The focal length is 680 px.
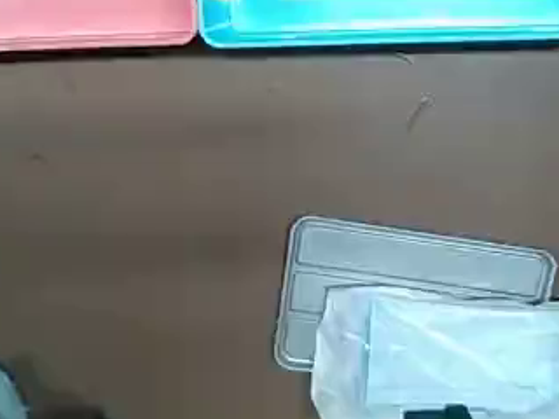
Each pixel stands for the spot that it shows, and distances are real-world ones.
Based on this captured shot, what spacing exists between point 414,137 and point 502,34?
0.13 metres

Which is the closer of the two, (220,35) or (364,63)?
(220,35)

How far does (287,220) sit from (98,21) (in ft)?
0.76

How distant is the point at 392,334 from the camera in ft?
1.94

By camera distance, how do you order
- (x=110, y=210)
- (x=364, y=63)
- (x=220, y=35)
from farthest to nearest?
1. (x=110, y=210)
2. (x=364, y=63)
3. (x=220, y=35)

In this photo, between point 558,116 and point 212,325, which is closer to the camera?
point 558,116

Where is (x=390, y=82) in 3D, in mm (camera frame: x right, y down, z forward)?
(94, -107, 567)

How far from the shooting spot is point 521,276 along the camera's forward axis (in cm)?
59.8

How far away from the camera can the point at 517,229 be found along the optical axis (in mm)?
590

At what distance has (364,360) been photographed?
60.2 cm

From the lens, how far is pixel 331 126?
578mm

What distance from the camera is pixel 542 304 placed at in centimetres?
59.3

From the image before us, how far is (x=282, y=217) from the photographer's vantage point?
59.9 centimetres

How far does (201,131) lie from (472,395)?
331 mm

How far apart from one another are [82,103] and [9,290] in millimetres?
189

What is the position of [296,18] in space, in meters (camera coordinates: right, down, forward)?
(0.014, -0.158, 0.557)

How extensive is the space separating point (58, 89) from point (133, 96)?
65 mm

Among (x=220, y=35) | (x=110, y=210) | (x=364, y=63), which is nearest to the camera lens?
(x=220, y=35)

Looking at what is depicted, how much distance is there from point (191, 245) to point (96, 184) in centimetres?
9.9

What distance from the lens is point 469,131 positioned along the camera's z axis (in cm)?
57.2

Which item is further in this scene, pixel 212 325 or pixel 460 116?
pixel 212 325

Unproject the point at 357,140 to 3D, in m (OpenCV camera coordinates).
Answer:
(0.067, -0.059, 0.580)

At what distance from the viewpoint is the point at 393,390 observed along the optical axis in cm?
59.1
